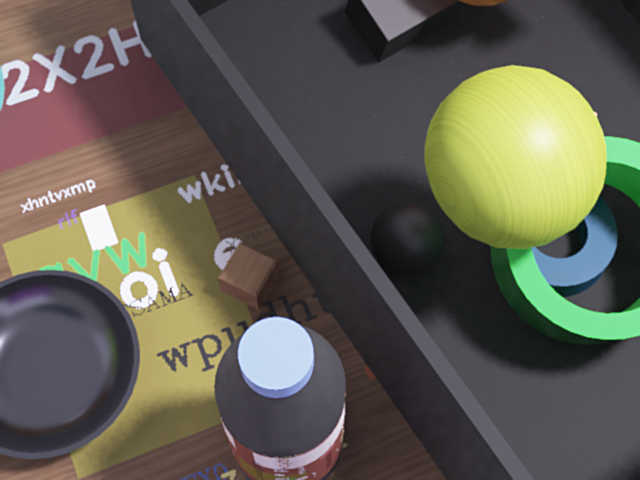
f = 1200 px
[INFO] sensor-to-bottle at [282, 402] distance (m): 0.494
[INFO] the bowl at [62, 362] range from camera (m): 0.635
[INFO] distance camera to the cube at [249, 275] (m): 0.633
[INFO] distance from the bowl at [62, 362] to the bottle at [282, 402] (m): 0.186
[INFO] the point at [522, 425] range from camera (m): 0.622
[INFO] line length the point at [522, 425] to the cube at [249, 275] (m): 0.162
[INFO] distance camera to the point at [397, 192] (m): 0.673
